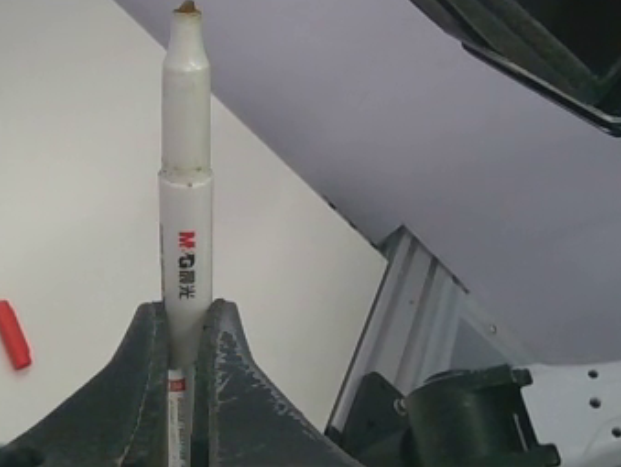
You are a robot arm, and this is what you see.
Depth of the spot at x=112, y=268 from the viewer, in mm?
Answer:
486 millimeters
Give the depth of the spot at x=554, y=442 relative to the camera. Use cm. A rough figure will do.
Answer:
42 centimeters
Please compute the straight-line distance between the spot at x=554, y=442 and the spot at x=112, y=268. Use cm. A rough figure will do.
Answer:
30 centimeters
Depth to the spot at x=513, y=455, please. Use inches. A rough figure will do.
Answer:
17 inches
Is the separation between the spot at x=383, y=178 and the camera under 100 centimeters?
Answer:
yes
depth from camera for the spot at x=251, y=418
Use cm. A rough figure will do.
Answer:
9 centimeters
